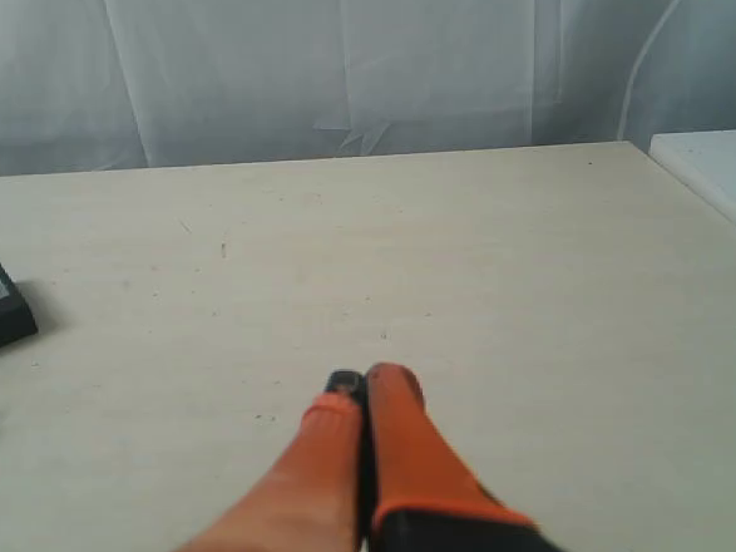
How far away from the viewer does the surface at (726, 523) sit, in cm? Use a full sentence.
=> Relative to the camera, the surface at (726, 523) sits at a depth of 30.5cm.
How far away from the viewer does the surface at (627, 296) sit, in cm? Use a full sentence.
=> Relative to the camera, the surface at (627, 296) sits at a depth of 45.7cm.
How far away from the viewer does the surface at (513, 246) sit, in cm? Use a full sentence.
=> Relative to the camera, the surface at (513, 246) sits at a depth of 51.8cm.
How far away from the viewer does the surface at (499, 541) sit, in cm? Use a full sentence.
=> Relative to the camera, the surface at (499, 541) sits at a depth of 6.7cm.
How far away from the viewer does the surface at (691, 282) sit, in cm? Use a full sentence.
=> Relative to the camera, the surface at (691, 282) sits at a depth of 46.9cm.
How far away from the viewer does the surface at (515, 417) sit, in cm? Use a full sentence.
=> Relative to the camera, the surface at (515, 417) sits at a depth of 36.4cm.
